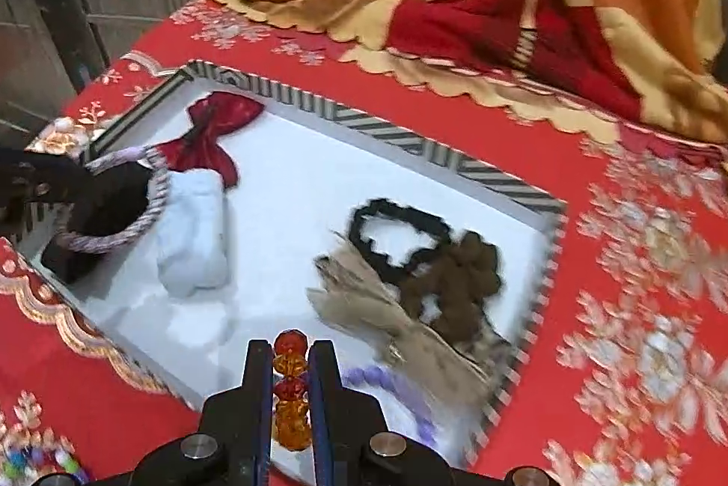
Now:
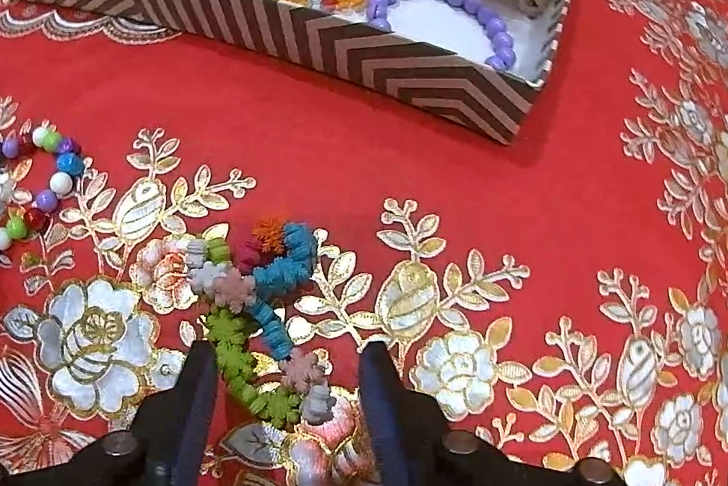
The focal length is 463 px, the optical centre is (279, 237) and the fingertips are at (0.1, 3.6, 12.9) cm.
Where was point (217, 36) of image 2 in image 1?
[196, 411]
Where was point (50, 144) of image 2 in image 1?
[71, 470]
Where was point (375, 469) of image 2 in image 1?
out of view
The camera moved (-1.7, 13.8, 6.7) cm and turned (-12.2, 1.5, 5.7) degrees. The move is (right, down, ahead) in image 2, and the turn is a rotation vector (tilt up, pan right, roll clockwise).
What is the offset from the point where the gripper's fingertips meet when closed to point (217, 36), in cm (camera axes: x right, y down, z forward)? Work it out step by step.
In image 1: (196, 411)
Lens distortion: too large to triangulate
Depth by eye ~ 19.2 cm
Right of the camera ~ -2.8 cm
Down from the camera ~ -9.0 cm
Offset = (right, down, depth) - fingertips = (-2.8, -9.0, 19.2) - (0.1, 3.6, 12.9) = (-2.9, -12.6, 6.3) cm
Would the fingertips close on that exact spot? no
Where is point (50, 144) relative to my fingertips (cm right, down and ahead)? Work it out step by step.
In image 1: (71, 470)
Lens distortion: too large to triangulate
Depth by eye ~ 18.3 cm
Right of the camera ~ -10.1 cm
Down from the camera ~ -4.1 cm
Offset = (right, down, depth) - fingertips = (-10.1, -4.1, 18.3) - (0.1, 3.6, 12.9) = (-10.2, -7.7, 5.4) cm
Would the fingertips close on that exact spot? no
